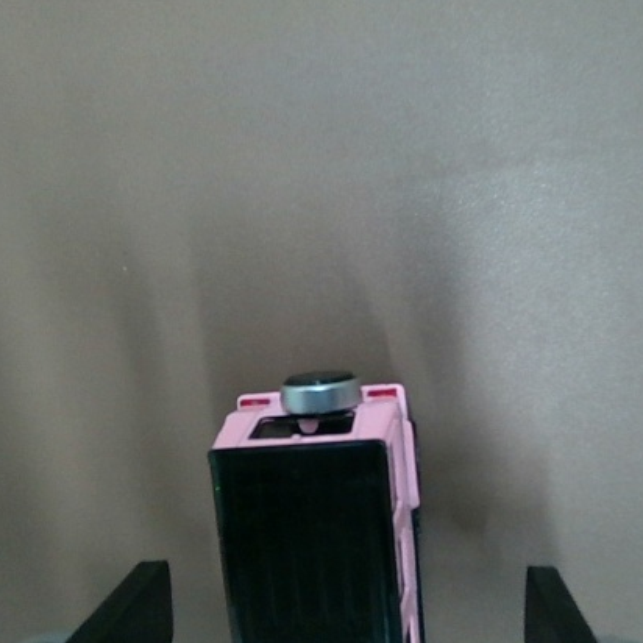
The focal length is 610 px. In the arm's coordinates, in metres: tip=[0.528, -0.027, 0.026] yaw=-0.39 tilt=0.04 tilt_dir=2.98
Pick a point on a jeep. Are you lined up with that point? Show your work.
Jeep: at (320, 570)
Where the gripper would land: (354, 581)
Gap right in the picture: about -0.004 m
Gap up in the picture: about 0.016 m
Picture right, in the arm's axes = (cos(yaw), sin(yaw)) = (cos(-0.39), sin(-0.39)) = (0.925, -0.380)
Picture up, in the arm's axes = (-sin(yaw), cos(yaw)) = (0.380, 0.925)
Move = gap right * picture right + gap up * picture up = -0.004 * (0.925, -0.380) + 0.016 * (0.380, 0.925) = (0.002, 0.016) m
New position = tip + move = (0.528, -0.027) + (0.002, 0.016) = (0.530, -0.011) m
Length of the move = sqrt(0.002^2 + 0.016^2) = 0.016 m
Lined up (within 0.02 m)? 0.016 < 0.02, so yes
